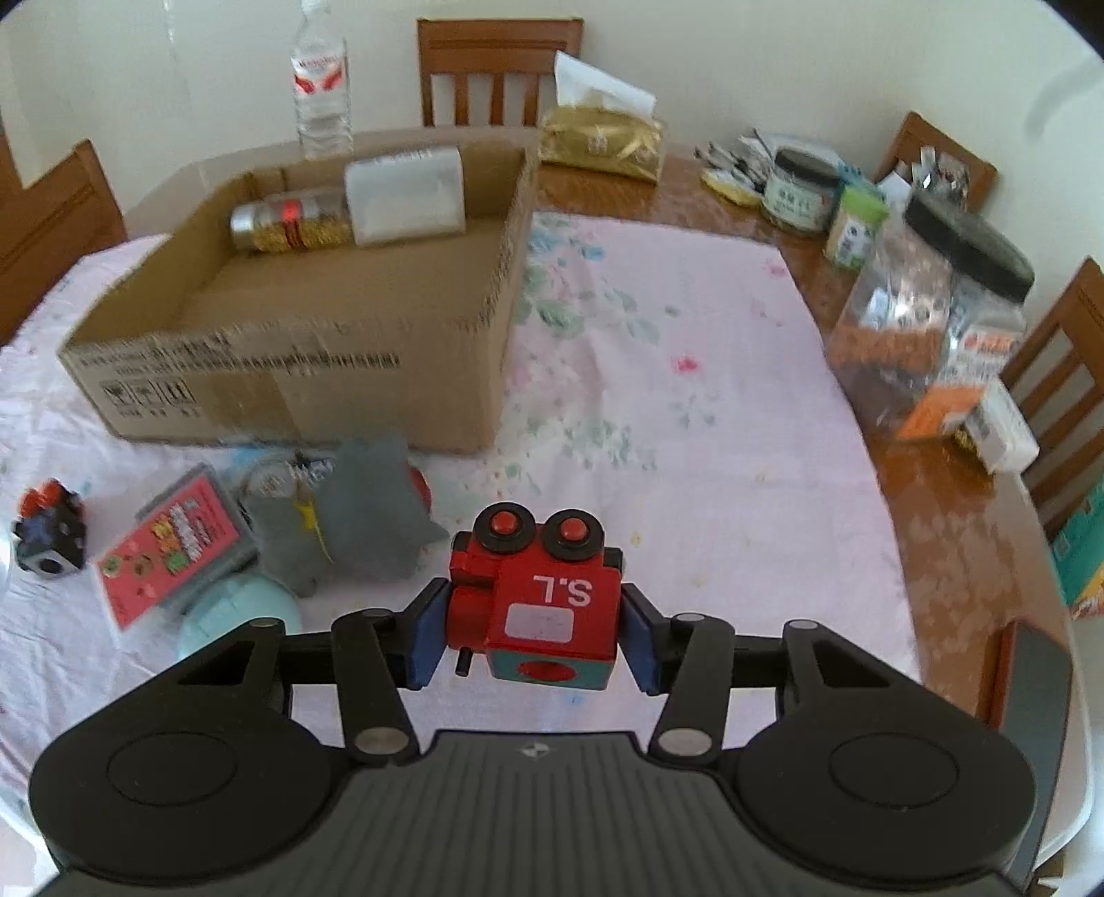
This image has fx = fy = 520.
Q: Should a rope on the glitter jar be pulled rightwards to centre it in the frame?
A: Yes.
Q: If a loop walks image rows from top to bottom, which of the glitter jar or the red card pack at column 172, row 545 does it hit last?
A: The red card pack.
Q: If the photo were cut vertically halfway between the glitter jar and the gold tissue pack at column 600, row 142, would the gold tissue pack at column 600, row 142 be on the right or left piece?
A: Right.
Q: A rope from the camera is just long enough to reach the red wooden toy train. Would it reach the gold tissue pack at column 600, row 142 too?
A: No.
